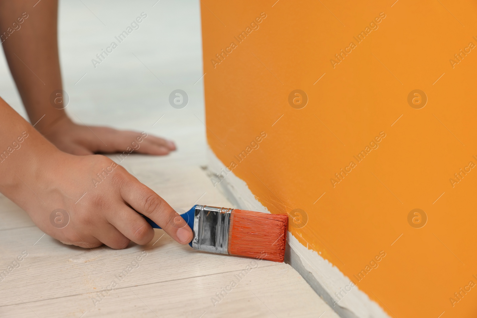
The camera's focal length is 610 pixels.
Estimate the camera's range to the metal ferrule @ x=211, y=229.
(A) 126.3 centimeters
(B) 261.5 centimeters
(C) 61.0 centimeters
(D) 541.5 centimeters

(C) 61.0 centimeters

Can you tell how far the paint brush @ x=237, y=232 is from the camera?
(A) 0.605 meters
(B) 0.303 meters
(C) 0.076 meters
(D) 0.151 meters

(A) 0.605 meters

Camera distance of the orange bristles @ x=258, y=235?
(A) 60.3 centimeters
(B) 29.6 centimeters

(A) 60.3 centimeters

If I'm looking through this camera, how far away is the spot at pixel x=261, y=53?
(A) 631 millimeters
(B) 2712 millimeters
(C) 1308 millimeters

(A) 631 millimeters

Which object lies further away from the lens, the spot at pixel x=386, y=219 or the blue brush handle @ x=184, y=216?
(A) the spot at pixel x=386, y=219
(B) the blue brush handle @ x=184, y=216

(B) the blue brush handle @ x=184, y=216

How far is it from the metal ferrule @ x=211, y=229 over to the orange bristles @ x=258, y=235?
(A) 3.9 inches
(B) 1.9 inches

(B) 1.9 inches

